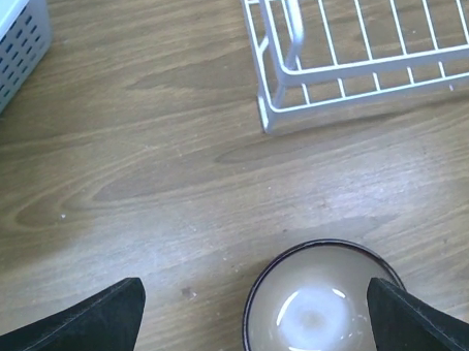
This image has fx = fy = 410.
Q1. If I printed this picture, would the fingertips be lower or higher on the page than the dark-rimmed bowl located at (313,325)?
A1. higher

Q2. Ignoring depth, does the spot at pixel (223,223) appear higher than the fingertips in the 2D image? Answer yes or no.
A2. yes

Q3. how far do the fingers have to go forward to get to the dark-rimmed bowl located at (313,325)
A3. ~6.7 cm

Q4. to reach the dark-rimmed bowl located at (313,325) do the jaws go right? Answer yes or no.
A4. yes

